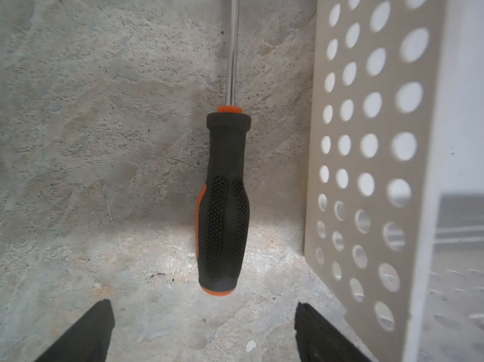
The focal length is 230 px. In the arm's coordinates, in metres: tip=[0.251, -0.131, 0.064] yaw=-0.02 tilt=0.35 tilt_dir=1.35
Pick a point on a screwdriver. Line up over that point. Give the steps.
Screwdriver: pixel (222, 203)
Spot straight below the gripper: (202, 265)
Error right in the image ~ 0.010 m
Error up in the image ~ 0.032 m
Image right, in the arm's axes = (cos(yaw), sin(yaw)) = (cos(-0.02), sin(-0.02)) = (1.000, -0.020)
Image up, in the arm's axes = (-sin(yaw), cos(yaw)) = (0.020, 1.000)
Move = error right * image right + error up * image up = 0.010 * (1.000, -0.020) + 0.032 * (0.020, 1.000) = (0.011, 0.032) m
Goal = tip + move = (0.251, -0.131) + (0.011, 0.032) = (0.262, -0.099) m
Length of the move = sqrt(0.011**2 + 0.032**2) = 0.034 m
Already lined up (within 0.02 m)? 0.034 >= 0.02, so no
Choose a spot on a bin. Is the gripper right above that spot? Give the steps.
Bin: pixel (368, 139)
Spot straight below the gripper: (202, 265)
Error right in the image ~ 0.066 m
Error up in the image ~ 0.062 m
Image right, in the arm's axes = (cos(yaw), sin(yaw)) = (cos(-0.02), sin(-0.02)) = (1.000, -0.020)
Image up, in the arm's axes = (-sin(yaw), cos(yaw)) = (0.020, 1.000)
Move = error right * image right + error up * image up = 0.066 * (1.000, -0.020) + 0.062 * (0.020, 1.000) = (0.067, 0.061) m
Goal = tip + move = (0.251, -0.131) + (0.067, 0.061) = (0.318, -0.070) m
Length of the move = sqrt(0.067**2 + 0.061**2) = 0.091 m
Lined up (within 0.02 m)? 0.091 >= 0.02, so no
